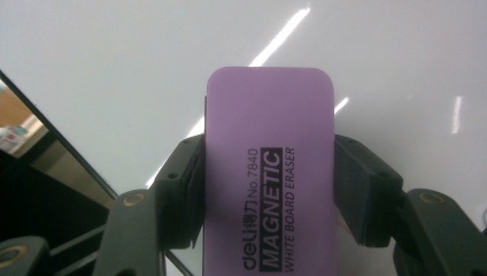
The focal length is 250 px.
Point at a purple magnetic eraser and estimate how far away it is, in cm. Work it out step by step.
Position in the image: (269, 220)
Opposite edges: (207, 171), (332, 171)
Apparent size = 332 - 207 = 125 px
Physical size ≈ 4.8 cm
Distance from the camera = focal length · physical size / apparent size = 250 · 4.8 / 125 = 9.6 cm
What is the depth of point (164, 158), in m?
0.12
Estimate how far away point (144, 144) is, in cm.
12.6
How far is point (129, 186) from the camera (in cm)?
12.5
